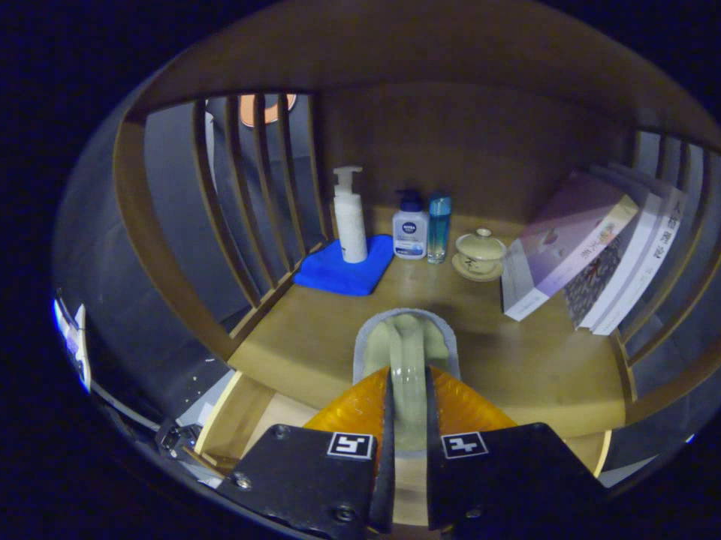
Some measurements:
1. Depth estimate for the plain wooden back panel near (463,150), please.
28.9 cm
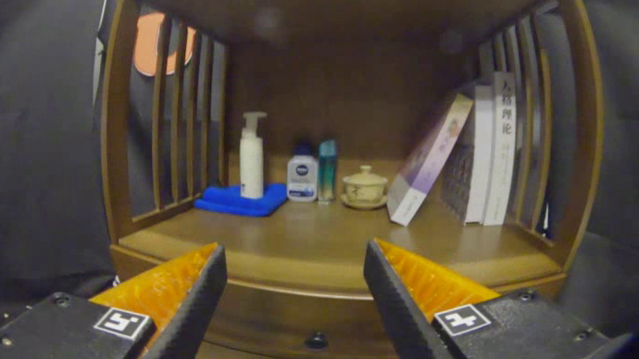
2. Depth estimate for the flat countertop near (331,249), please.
37.6 cm
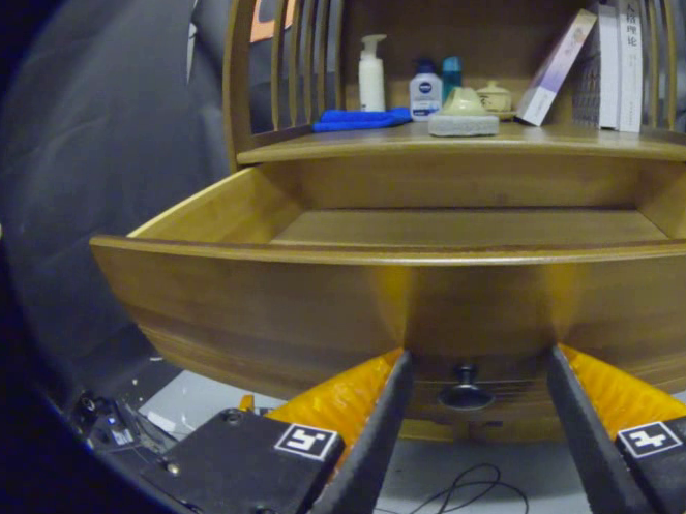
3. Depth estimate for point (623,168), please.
29.2 cm
